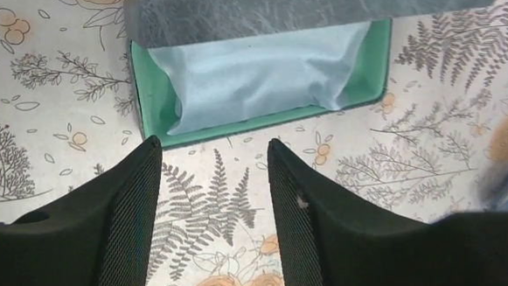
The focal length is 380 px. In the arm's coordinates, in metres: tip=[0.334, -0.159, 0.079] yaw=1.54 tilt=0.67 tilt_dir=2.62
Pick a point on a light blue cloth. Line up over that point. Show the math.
Light blue cloth: at (254, 76)
Going straight down, the gripper lands at: (177, 100)
Error right in the picture ≈ 0.049 m
Error up in the picture ≈ 0.009 m
Picture right, in the arm's axes = (cos(yaw), sin(yaw)) = (cos(1.54), sin(1.54)) = (0.031, 1.000)
Picture up, in the arm's axes = (-sin(yaw), cos(yaw)) = (-1.000, 0.031)
Move = error right * picture right + error up * picture up = 0.049 * (0.031, 1.000) + 0.009 * (-1.000, 0.031) = (-0.007, 0.049) m
Goal = tip + move = (0.334, -0.159) + (-0.007, 0.049) = (0.327, -0.110) m
Distance to move = sqrt((-0.007)^2 + 0.049^2) = 0.049 m
Lined up already (within 0.02 m)? 0.049 >= 0.02, so no
